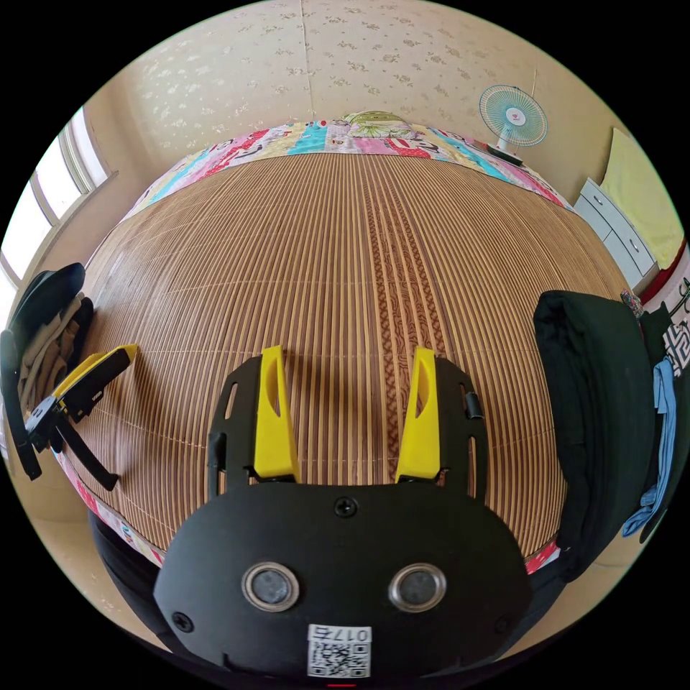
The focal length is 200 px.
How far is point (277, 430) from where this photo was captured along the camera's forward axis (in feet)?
0.23

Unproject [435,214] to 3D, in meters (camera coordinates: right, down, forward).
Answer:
(0.123, -0.185, 0.217)

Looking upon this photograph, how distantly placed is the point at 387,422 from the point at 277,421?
7.5 cm

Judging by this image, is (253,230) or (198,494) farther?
(253,230)

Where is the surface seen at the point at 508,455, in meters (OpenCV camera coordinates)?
(0.122, 0.077, 0.107)

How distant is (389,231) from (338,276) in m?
0.09

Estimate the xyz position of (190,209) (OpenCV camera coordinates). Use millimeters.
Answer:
(-294, -272, 257)

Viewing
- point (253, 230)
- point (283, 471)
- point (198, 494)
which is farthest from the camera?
point (253, 230)

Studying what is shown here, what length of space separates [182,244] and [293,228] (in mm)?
179

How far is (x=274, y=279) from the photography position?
0.17m

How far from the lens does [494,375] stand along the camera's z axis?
13.2cm

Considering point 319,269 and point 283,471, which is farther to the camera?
point 319,269

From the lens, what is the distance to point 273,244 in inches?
7.53

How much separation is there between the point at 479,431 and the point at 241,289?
203 mm

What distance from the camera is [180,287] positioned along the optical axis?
175mm

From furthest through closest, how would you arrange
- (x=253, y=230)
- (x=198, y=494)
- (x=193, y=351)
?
(x=253, y=230) → (x=193, y=351) → (x=198, y=494)

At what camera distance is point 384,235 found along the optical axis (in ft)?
0.64

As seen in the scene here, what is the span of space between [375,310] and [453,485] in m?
0.13

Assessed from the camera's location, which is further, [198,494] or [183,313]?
[183,313]

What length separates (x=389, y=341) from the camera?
14.4 centimetres

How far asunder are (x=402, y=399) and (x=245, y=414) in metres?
0.10

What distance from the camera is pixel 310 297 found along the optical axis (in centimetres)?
16.0

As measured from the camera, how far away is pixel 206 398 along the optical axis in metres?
0.13
